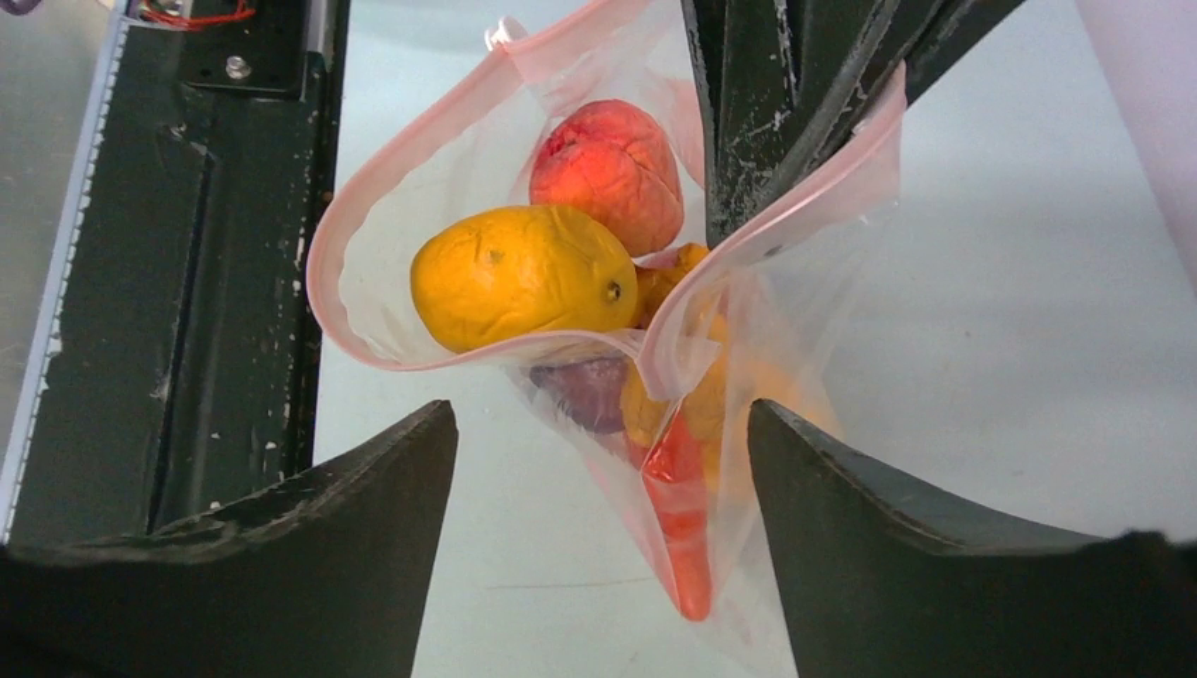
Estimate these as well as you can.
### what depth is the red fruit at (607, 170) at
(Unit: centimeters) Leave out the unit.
20.2

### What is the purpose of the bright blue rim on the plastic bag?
The rim is pink, not blue.

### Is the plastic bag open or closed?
The plastic bag is open at the top.

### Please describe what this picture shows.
A clear bag with a coloured rim holds several wrinkled fruit-like or vegetable-like items above a pale surface, with dark gripper parts in view.

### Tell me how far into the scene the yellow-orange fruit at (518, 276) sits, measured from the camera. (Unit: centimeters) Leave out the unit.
17.5

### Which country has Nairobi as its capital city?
Nairobi is the capital city of Kenya.

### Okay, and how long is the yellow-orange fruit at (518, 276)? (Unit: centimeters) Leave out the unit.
7.0

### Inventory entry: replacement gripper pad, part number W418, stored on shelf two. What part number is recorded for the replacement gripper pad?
The recorded part number is W418.

